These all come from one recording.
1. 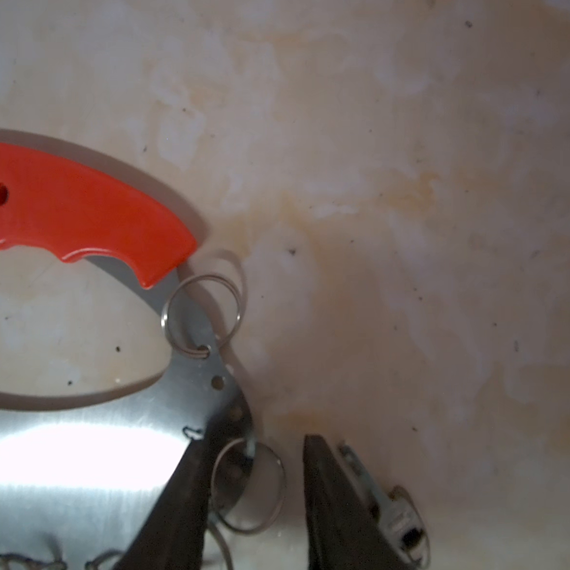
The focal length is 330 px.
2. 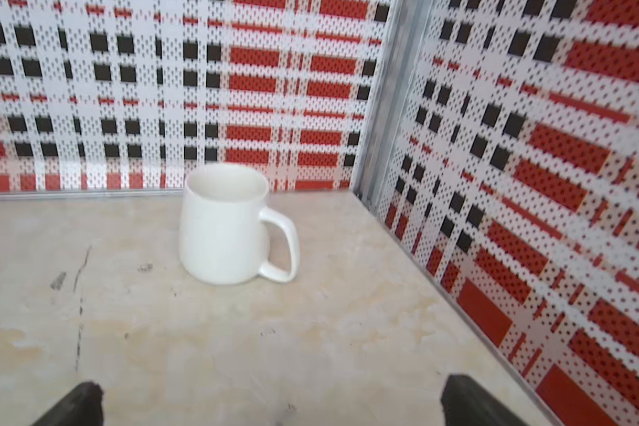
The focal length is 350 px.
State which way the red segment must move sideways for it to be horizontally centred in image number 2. left
